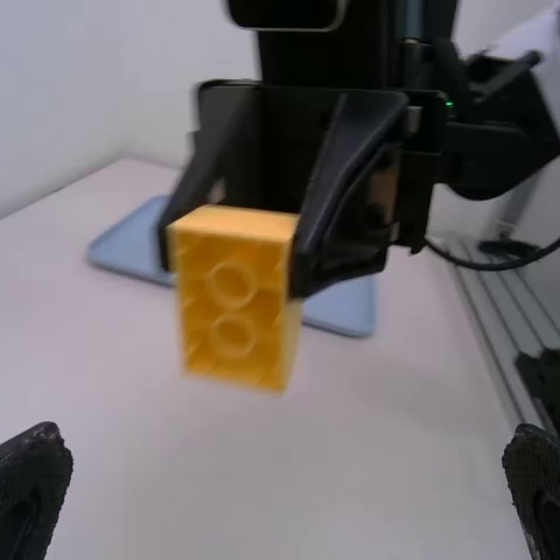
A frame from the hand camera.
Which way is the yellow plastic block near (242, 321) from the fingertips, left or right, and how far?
Maybe 1.1 centimeters to the left.
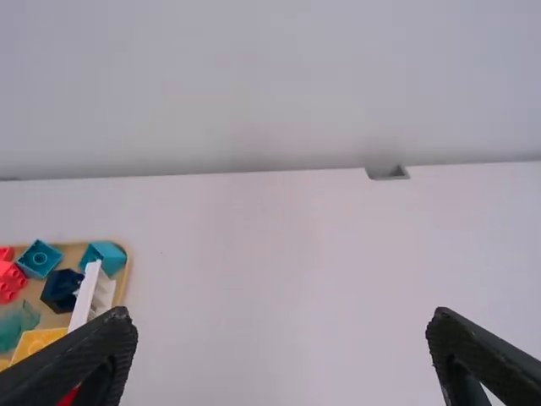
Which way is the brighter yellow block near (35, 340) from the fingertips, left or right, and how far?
Maybe 21.8 centimeters to the left.
